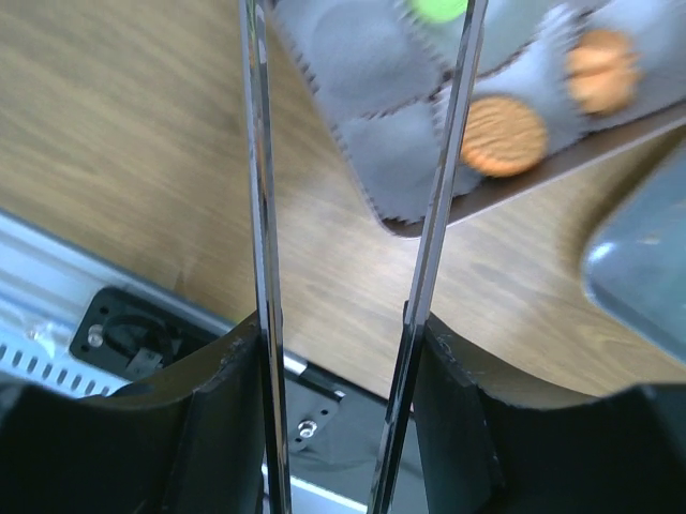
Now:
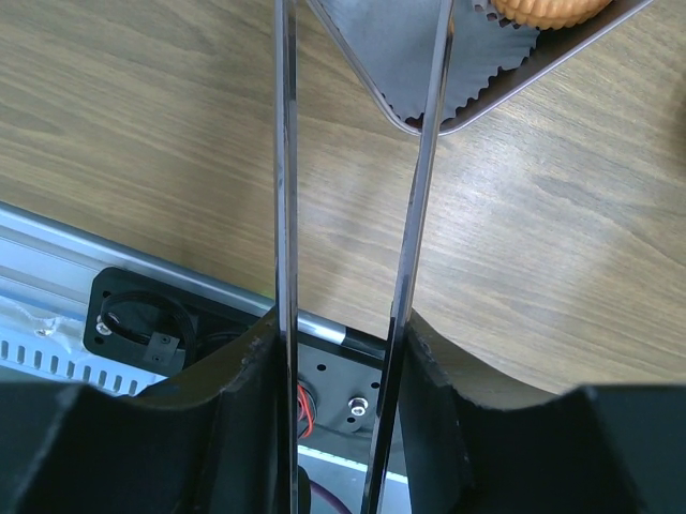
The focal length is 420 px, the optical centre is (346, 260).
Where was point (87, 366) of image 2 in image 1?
[64, 370]
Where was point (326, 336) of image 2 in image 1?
[288, 366]
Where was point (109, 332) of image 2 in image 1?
[99, 343]
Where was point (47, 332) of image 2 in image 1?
[36, 336]
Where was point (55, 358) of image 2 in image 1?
[34, 359]
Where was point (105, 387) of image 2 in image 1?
[76, 389]
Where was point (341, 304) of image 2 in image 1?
[305, 341]
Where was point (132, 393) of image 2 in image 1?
[104, 394]
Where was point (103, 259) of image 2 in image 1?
[104, 279]
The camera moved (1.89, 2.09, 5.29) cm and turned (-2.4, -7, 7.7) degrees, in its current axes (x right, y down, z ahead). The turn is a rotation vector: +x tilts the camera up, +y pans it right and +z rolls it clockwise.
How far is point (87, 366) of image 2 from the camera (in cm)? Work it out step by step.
Same point in image 1: (64, 370)
Lens distortion: small
With the camera's turn undone = (64, 370) rotated by (2.4, 7, -7.7) degrees = (150, 375)
Shift in x = 150 - 87 = 63 px
Pixels from centre = 150 - 346 = -196 px
Depth = (focal length × move right - pixels from centre × move ahead) / shift = (420 × 1.89 - (-196) × 5.29) / 63 = (793.8 - (-1036.84)) / 63 = 1830.64 / 63 = 29.1 cm
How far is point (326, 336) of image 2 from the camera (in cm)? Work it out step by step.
Same point in image 1: (288, 366)
Lens distortion: small
With the camera's turn undone = (288, 366) rotated by (2.4, 7, -7.7) degrees = (353, 350)
Shift in x = 353 - 326 = 27 px
Pixels from centre = 353 - 346 = 7 px
Depth = (focal length × move right - pixels from centre × move ahead) / shift = (420 × 1.89 - 7 × 5.29) / 27 = (793.8 - 37.03) / 27 = 756.77 / 27 = 28.0 cm
